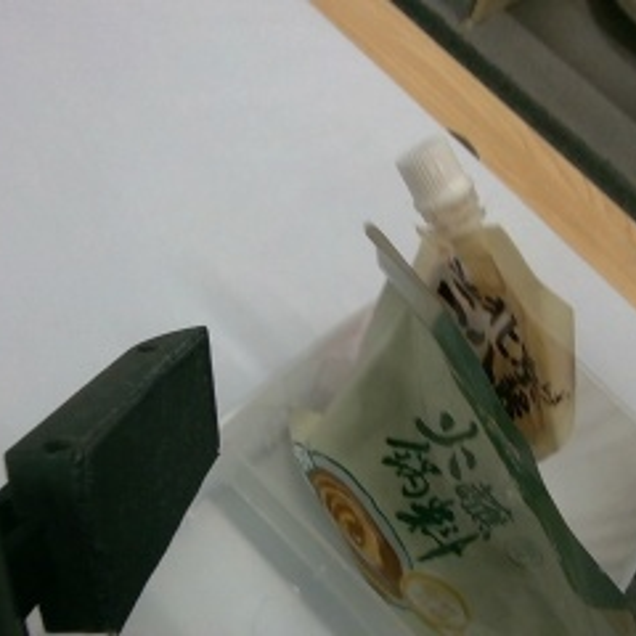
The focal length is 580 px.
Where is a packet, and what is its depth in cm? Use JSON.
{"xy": [502, 335], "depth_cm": 19.5}
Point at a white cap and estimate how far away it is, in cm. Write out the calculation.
Pixel: (438, 181)
Opposite edges: (415, 146), (463, 226)
Size in the image = √((463 − 415)² + (226 − 146)²) = 93 px
Real size ≈ 2.7 cm
Depth = focal length × real size / size in the image = 580 × 2.7 / 93 = 16.8 cm
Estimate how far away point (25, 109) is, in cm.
31.7
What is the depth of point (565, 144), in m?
1.382
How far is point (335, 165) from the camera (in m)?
0.362
